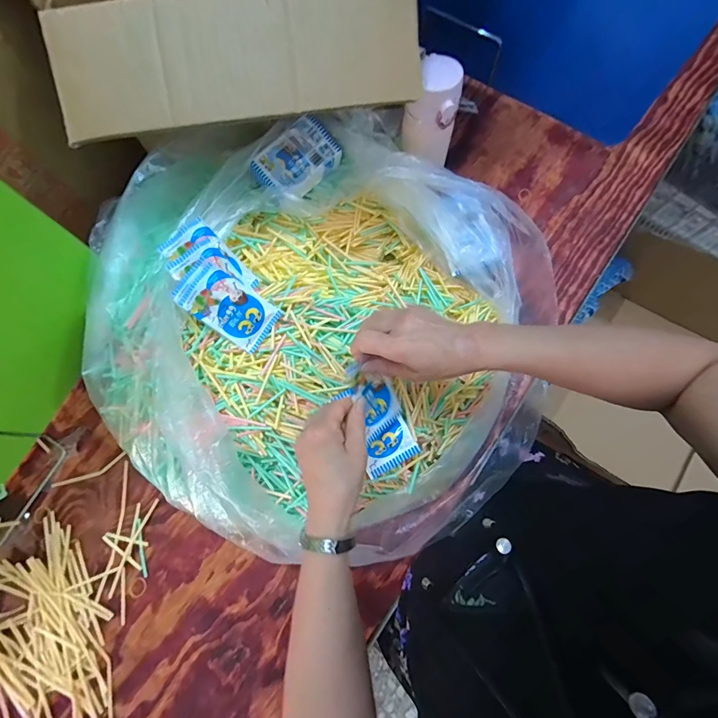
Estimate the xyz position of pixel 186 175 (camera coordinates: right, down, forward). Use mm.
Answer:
(-239, -255, 511)

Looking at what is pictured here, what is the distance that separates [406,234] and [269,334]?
24.8cm

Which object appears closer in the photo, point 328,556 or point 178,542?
point 328,556

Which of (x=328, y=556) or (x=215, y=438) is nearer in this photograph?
(x=328, y=556)

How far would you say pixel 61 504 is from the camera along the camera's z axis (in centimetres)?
49.6

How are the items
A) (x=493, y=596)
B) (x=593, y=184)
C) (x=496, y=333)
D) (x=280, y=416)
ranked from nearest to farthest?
(x=493, y=596) < (x=496, y=333) < (x=280, y=416) < (x=593, y=184)

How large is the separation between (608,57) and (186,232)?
71.3 centimetres

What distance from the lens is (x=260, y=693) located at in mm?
446

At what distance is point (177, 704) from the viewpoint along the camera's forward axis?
436mm

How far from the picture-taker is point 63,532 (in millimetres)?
482

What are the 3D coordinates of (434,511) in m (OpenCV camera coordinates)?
(0.097, 0.196, 0.475)

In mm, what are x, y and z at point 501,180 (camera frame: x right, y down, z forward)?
(237, -298, 616)

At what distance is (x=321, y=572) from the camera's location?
0.312 m

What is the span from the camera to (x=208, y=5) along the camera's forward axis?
0.374 m

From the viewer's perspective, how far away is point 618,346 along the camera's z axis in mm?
331

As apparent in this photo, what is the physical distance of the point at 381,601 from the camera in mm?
463

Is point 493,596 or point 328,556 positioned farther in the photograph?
point 328,556

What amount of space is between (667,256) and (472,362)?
722 millimetres

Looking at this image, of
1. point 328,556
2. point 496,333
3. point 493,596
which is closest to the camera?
point 493,596

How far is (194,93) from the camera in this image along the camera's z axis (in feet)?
1.255

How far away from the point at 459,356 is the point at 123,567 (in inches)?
19.47

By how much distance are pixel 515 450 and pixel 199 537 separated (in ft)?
1.457

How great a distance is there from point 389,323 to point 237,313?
0.200 m
